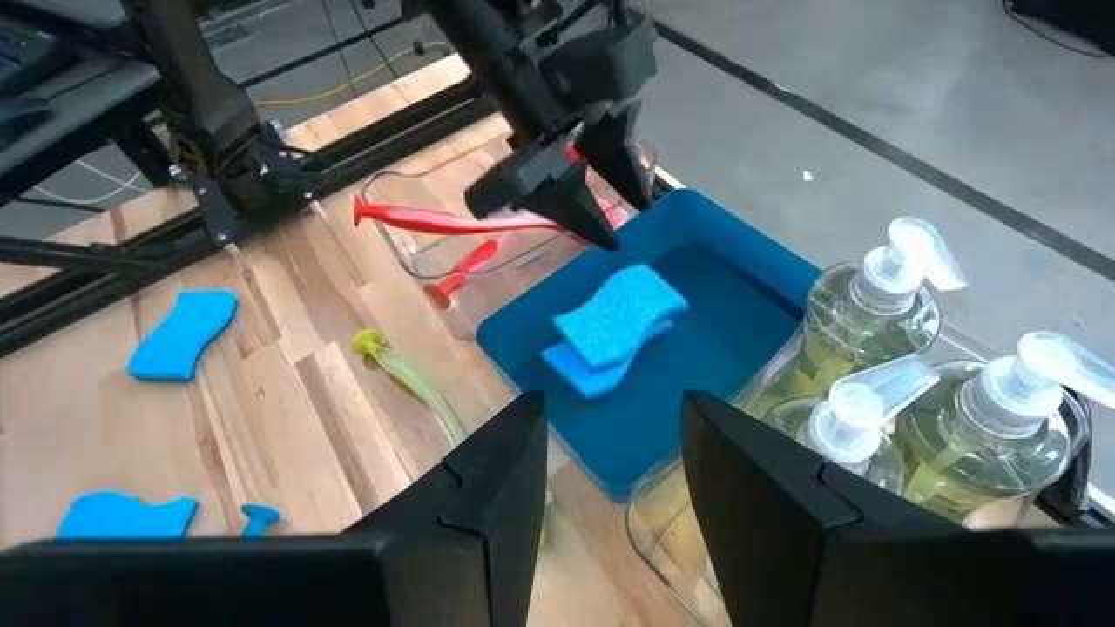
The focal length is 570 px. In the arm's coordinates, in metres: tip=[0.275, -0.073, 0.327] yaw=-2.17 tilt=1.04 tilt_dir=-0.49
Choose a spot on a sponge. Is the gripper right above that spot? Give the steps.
Sponge: pixel (614, 326)
Spot straight below the gripper: below the image
Error right in the image ≈ -0.024 m
Error up in the image ≈ 0.243 m
Image right, in the arm's axes = (cos(yaw), sin(yaw)) = (cos(-2.17), sin(-2.17)) = (-0.564, -0.826)
Image up, in the arm's axes = (-sin(yaw), cos(yaw)) = (0.826, -0.564)
Move = error right · image right + error up · image up = -0.024 · (-0.564, -0.826) + 0.243 · (0.826, -0.564) = (0.214, -0.117) m
New position = tip + move = (0.275, -0.073) + (0.214, -0.117) = (0.489, -0.190) m
Distance to move = √(0.214² + (-0.117)²) = 0.244 m
Lined up (within 0.02 m)? 0.244 ≥ 0.02, so no
